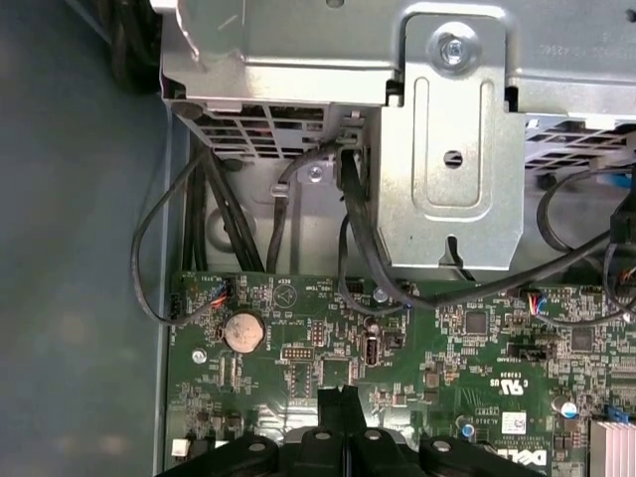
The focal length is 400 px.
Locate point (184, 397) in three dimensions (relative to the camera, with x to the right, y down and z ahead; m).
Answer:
(-0.069, 0.082, 0.207)

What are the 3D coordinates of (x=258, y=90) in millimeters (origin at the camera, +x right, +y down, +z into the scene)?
(-19, -50, 130)

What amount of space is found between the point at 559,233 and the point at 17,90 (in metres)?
0.253

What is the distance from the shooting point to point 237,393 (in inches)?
8.15

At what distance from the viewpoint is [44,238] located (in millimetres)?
113

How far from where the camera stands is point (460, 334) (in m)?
0.209

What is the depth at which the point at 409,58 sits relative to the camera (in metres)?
0.129

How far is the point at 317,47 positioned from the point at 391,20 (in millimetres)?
26

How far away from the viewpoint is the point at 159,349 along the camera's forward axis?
0.655 ft

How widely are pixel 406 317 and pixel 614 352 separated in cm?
11.5

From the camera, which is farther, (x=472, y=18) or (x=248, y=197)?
(x=248, y=197)

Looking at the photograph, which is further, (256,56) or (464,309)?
(464,309)

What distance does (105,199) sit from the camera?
145 mm

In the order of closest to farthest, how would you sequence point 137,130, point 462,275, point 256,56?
point 256,56
point 137,130
point 462,275

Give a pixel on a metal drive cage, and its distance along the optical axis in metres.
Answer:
(457, 149), 0.129 metres

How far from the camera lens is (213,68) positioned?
0.424ft

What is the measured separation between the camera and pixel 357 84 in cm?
13.1

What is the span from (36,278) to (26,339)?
0.017 meters
